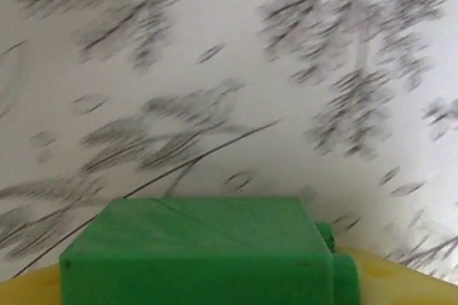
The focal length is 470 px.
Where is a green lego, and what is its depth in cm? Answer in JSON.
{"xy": [195, 295], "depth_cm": 6.8}
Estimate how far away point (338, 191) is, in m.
0.097
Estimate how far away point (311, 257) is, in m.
0.067
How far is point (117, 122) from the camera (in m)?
0.104
